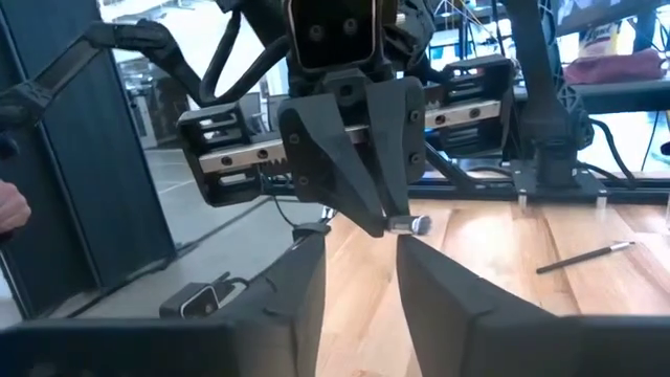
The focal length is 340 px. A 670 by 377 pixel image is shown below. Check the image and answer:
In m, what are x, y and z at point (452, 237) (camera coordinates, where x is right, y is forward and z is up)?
(0.174, 0.487, -0.067)

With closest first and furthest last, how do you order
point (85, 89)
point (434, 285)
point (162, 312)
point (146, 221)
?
point (434, 285)
point (162, 312)
point (85, 89)
point (146, 221)

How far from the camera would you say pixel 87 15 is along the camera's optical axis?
6.156 feet

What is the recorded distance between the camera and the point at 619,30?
3.353 ft

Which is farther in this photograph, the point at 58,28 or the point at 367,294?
the point at 58,28

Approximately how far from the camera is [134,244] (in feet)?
7.253

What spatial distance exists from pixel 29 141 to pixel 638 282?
2.323 metres

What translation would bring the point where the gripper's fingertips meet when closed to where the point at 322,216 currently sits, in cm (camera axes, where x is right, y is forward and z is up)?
(-2.6, 50.8, -2.8)

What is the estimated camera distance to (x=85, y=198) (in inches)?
75.98

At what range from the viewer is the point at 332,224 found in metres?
0.581

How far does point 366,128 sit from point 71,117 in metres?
2.260

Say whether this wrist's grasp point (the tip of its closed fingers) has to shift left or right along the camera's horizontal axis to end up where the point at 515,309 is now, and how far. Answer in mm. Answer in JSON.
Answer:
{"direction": "right", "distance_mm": 23}

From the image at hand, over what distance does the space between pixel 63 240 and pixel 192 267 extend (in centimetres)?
72.0

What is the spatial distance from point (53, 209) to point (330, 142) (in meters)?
2.233

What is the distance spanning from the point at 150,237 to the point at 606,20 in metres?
2.590

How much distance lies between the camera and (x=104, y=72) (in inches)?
79.79

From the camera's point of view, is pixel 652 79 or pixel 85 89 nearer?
pixel 652 79

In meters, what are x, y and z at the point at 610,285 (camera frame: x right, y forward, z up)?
(0.287, 0.345, -0.098)

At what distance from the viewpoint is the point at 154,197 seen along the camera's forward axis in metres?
2.354

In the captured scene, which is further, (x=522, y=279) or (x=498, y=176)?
(x=498, y=176)

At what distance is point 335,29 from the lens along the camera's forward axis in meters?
0.180

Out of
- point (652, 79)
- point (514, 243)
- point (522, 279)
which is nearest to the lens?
point (522, 279)

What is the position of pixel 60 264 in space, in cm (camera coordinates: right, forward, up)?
(-149.3, 184.8, -40.7)

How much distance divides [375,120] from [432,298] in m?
0.108

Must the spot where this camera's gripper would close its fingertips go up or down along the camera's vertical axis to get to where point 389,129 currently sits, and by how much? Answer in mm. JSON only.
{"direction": "up", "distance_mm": 48}

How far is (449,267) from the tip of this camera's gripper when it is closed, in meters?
0.034

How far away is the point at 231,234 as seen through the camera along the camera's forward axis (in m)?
2.709
